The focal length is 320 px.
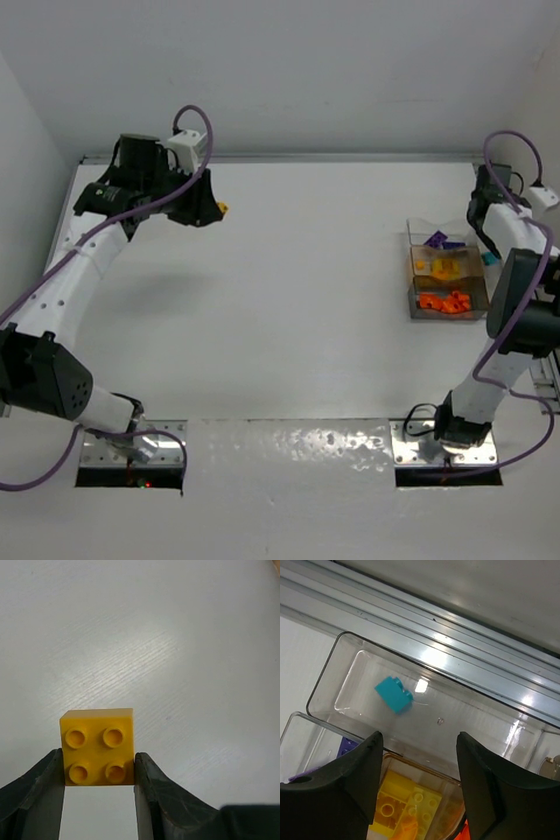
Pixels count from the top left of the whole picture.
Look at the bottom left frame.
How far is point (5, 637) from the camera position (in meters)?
0.38

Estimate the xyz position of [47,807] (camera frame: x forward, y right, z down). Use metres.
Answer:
(0.101, -0.031, 0.036)

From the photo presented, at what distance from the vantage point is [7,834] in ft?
0.21

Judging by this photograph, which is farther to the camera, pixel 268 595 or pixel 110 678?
pixel 268 595

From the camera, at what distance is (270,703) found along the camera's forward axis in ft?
1.64

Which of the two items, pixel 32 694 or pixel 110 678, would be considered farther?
pixel 110 678

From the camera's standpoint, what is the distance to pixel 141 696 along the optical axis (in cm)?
42.8

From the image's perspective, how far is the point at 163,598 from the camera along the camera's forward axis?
1.490 feet

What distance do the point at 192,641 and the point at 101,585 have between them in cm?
14.7

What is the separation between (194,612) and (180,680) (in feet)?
0.33

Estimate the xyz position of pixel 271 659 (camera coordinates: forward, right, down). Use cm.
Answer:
(50.7, 19.9, -6.0)

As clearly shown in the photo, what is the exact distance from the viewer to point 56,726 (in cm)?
38.6

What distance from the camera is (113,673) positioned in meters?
0.42

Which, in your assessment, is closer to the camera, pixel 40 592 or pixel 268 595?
pixel 40 592

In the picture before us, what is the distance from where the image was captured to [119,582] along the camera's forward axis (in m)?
0.43

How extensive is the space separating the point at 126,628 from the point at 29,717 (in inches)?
6.78

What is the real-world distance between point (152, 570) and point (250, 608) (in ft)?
0.53
